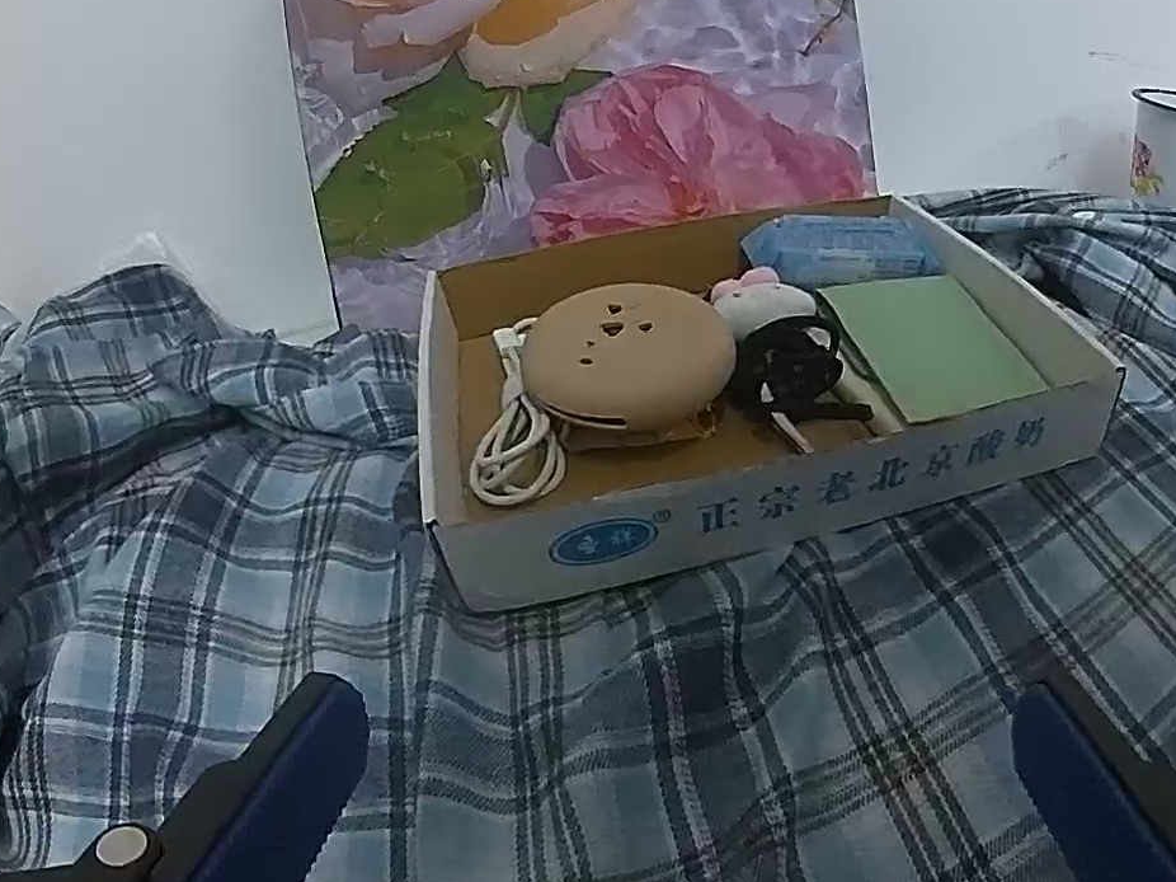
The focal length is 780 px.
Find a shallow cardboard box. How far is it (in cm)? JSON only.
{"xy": [631, 516], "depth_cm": 21.7}
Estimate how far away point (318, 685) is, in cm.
9.7
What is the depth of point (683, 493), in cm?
21.7
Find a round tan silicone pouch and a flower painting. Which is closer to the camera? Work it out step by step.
Round tan silicone pouch: pixel (625, 356), depth ≈ 28.0 cm
Flower painting: pixel (568, 12), depth ≈ 33.7 cm
Depths: 28.0 < 33.7
Closer: round tan silicone pouch
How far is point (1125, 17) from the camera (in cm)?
45.4
